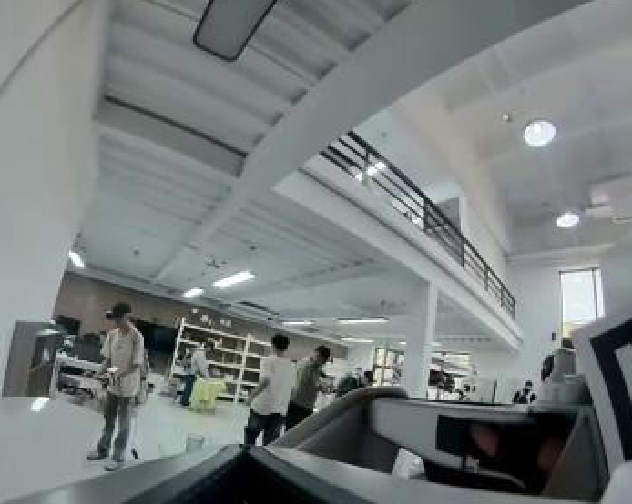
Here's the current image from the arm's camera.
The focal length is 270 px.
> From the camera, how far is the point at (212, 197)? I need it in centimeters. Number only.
273.3
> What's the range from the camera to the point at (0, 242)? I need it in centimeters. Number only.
67.2
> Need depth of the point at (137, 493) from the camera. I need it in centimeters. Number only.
4.5
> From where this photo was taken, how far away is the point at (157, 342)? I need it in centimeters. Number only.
450.1
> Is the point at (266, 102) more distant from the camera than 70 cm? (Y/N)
Y
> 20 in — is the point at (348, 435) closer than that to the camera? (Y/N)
Y
